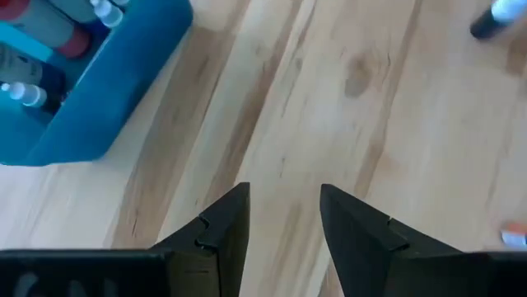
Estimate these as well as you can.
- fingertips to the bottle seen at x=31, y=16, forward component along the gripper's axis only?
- 4.7 inches ahead.
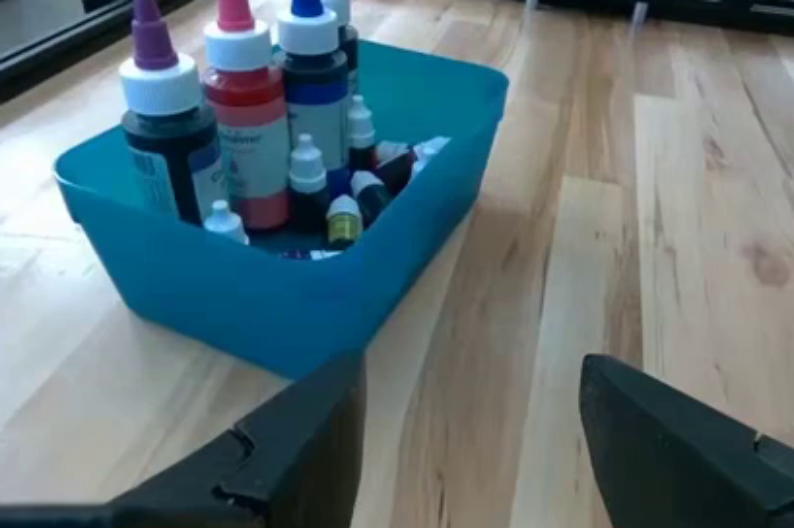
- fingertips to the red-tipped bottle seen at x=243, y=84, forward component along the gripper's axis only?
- 7.0 inches ahead.
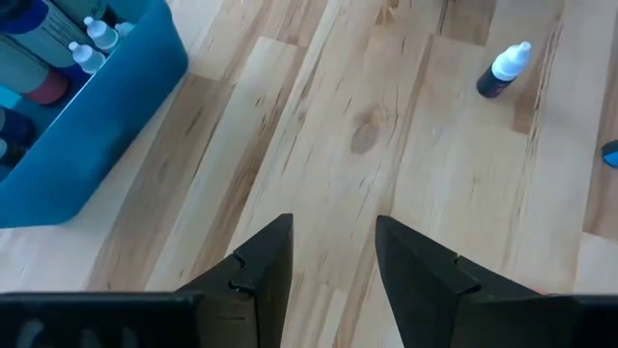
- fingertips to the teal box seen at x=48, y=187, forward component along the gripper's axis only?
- 3.2 inches ahead.
